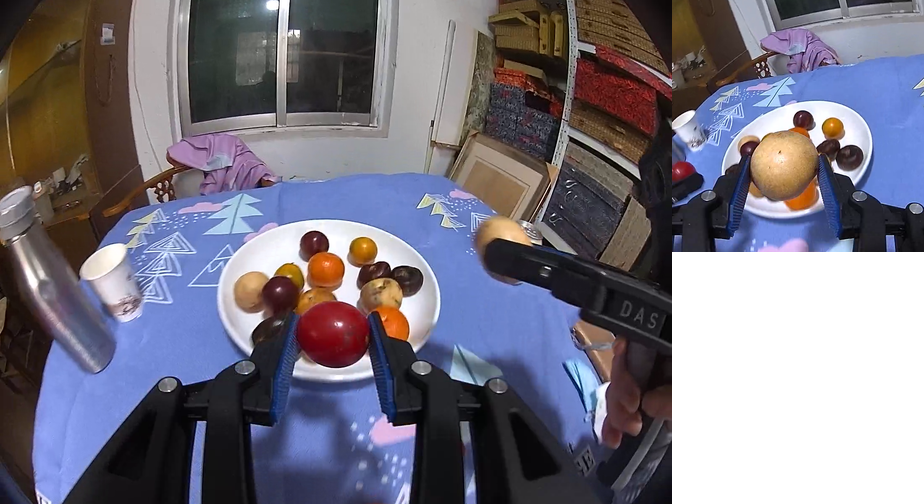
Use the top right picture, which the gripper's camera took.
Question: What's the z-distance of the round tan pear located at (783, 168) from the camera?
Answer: around 103 mm

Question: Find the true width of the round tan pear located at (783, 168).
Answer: around 39 mm

